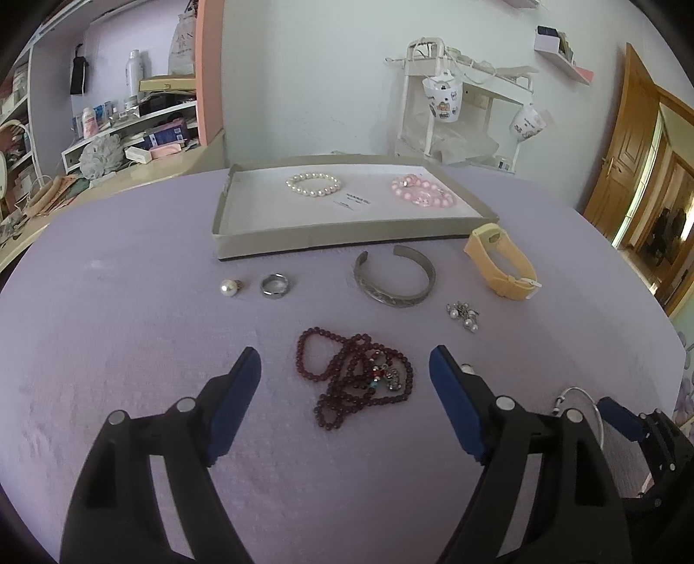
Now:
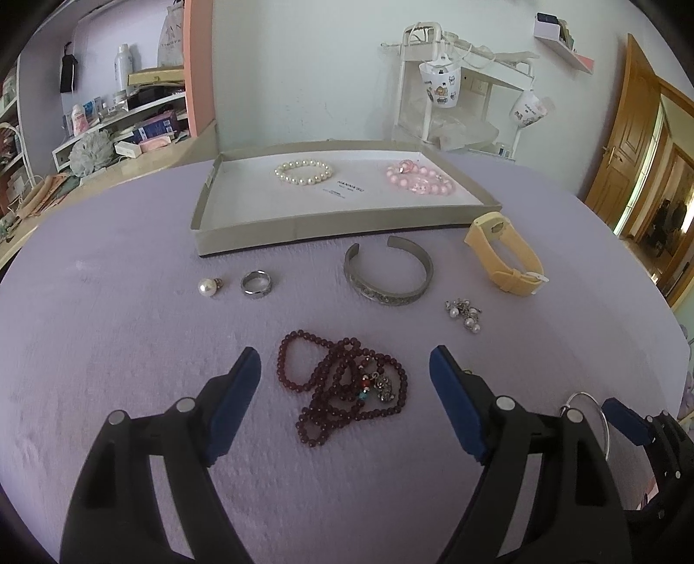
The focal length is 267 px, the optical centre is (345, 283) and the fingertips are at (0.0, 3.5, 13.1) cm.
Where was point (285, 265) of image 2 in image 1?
[300, 270]
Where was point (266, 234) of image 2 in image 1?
[281, 241]
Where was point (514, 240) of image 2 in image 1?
[510, 249]
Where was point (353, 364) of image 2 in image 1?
[365, 357]
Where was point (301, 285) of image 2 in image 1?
[315, 287]
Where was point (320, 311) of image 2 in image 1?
[333, 311]
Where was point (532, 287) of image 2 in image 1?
[526, 292]
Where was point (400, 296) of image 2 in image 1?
[406, 299]
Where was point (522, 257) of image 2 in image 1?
[517, 265]
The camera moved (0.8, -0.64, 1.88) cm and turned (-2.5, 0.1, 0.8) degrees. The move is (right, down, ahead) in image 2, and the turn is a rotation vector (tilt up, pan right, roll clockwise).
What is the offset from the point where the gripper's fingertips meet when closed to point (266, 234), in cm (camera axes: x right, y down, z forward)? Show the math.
In image 1: (281, 241)
Lens distortion: too large to triangulate
Depth ≈ 19.6 cm
Right of the camera ≈ -6.1 cm
Down from the camera ≈ -3.7 cm
From the fingertips = (right, down, depth) − fingertips = (-6.1, -3.7, 19.6) − (0.0, 3.5, 13.1) = (-6.1, -7.2, 6.5) cm
Between the fingers? no
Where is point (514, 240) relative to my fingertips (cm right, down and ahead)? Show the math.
In image 1: (510, 249)
Lens distortion: too large to triangulate
Depth ≈ 21.0 cm
Right of the camera ≈ 15.7 cm
Down from the camera ≈ -4.0 cm
From the fingertips = (right, down, depth) − fingertips = (15.7, -4.0, 21.0) − (0.0, 3.5, 13.1) = (15.7, -7.5, 7.9) cm
Between the fingers? no
